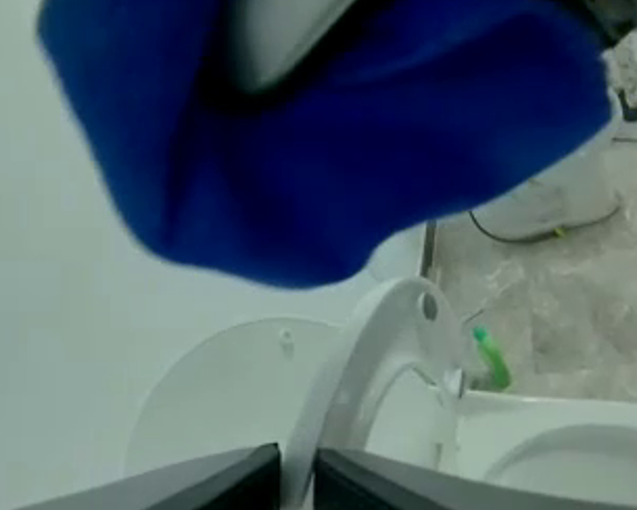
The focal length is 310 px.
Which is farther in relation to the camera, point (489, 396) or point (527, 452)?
point (489, 396)

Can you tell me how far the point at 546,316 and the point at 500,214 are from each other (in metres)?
0.46

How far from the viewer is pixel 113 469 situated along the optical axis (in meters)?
0.35

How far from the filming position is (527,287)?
40.20 inches

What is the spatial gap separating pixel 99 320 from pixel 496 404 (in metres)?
0.62

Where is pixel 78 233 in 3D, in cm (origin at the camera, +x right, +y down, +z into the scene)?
(-38.0, -4.4, 42.5)

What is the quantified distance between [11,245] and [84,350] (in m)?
0.19

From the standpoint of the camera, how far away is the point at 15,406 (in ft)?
0.94

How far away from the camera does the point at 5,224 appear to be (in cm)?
34.1

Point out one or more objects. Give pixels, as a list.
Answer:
- toilet seat [347,387]
- bowl [608,460]

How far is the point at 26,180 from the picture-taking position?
0.38 meters

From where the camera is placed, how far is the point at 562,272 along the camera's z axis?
960mm

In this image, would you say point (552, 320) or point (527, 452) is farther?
point (552, 320)

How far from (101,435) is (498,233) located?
1.42 meters

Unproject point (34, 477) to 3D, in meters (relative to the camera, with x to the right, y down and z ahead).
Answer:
(-0.386, 0.294, 0.266)

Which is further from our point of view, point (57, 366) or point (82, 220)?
point (82, 220)

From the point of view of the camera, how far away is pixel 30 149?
39.1cm

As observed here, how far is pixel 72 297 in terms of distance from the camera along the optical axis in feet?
1.29
